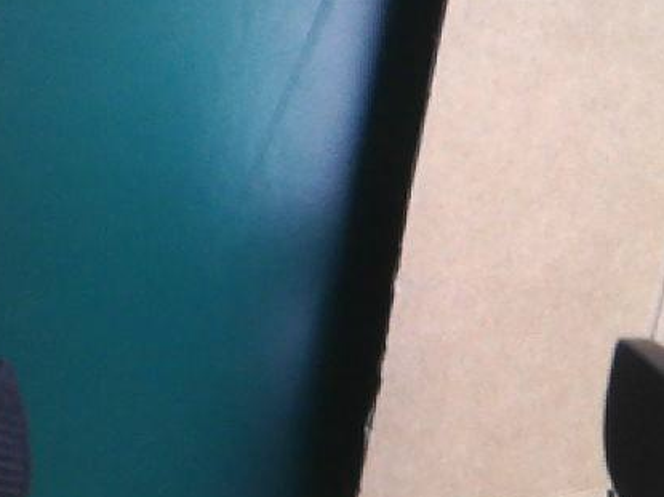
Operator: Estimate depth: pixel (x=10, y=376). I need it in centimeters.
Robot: 11.4 cm
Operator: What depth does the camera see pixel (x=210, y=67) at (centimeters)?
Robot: 20.4 cm
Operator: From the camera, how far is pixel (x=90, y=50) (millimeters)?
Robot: 198 mm
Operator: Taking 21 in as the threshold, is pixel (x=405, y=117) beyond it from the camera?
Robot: no
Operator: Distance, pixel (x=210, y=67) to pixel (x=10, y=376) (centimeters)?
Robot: 11.3 cm
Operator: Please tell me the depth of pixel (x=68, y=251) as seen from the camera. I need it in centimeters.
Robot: 20.6 cm
